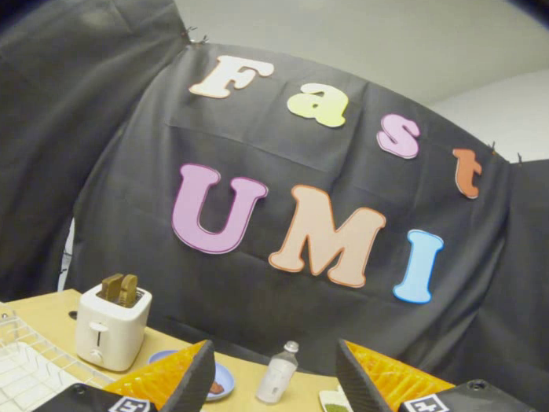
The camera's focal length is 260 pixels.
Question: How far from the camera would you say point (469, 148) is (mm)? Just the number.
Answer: 959

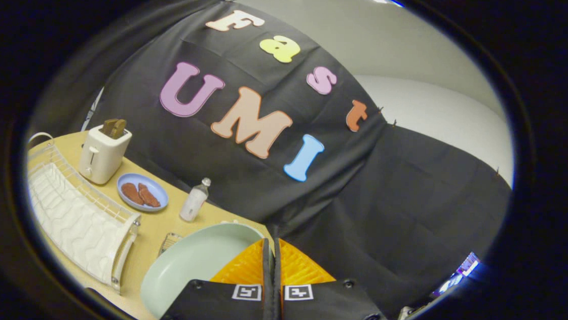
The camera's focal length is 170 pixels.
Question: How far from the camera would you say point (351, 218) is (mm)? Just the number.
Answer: 928

